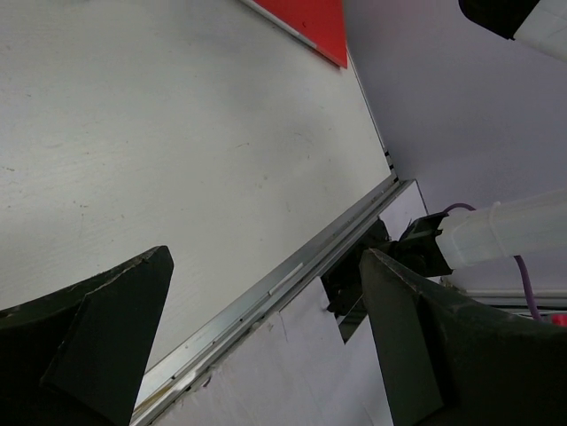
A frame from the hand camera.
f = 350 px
Looking at this photo, what's the depth of the surface at 143,404?
Answer: 30.9 cm.
Report the depth value at the surface at 389,280.
Answer: 11.3 cm.
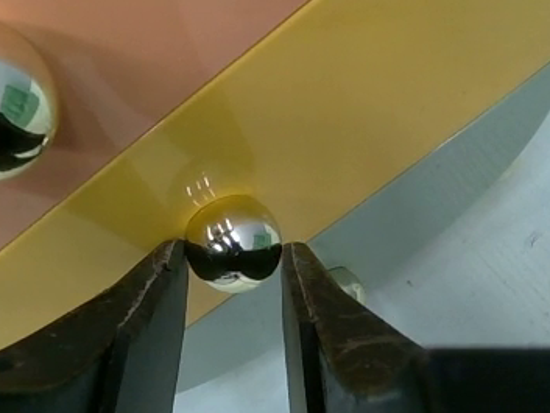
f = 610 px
Looking at this photo, what's the depth of the surface at 246,367?
Answer: 28.2 cm.
Report the depth value at the surface at 88,346.
Answer: 8.3 cm.
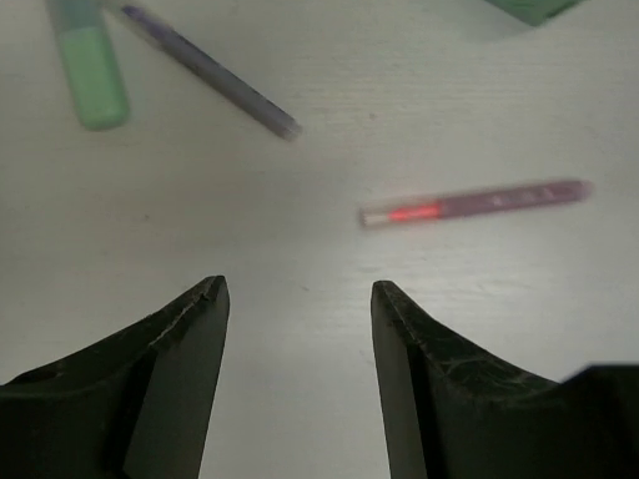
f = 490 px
Looking at this photo, what's the depth of the surface at 18,125?
Answer: 25.6 cm.
Report the depth value at the surface at 310,176.
Answer: 26.0 cm.
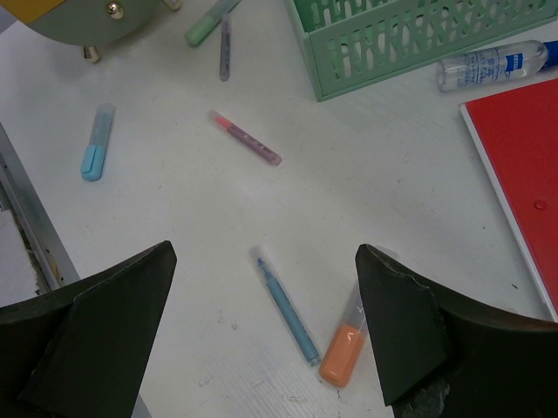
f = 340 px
Looking at this photo, what's the depth of the surface at 121,152?
Answer: 44.2 cm.
Report the depth value at the surface at 506,221.
Answer: 28.4 cm.
